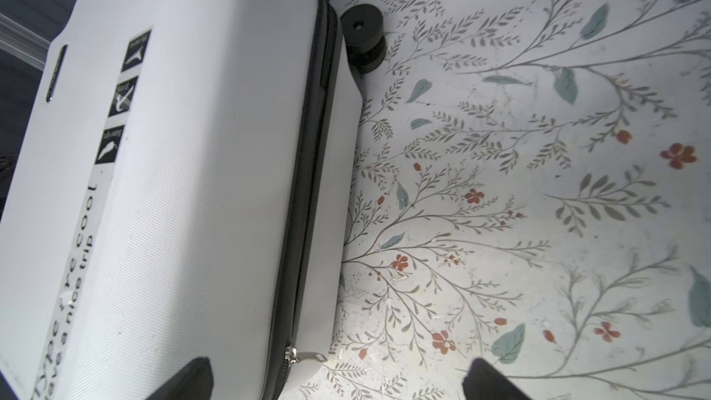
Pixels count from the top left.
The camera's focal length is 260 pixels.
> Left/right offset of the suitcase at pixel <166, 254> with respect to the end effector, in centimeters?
Should be 8.1 centimeters left.
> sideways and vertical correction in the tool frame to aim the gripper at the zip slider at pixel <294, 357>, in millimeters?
The gripper should go 30 millimeters left and 76 millimeters down.
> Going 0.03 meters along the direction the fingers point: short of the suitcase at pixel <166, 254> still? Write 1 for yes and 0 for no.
1
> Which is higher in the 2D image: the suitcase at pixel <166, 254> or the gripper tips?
In the 2D image, the suitcase at pixel <166, 254> appears higher than the gripper tips.
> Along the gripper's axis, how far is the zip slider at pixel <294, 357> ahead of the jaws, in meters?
That'd be 0.066 meters.
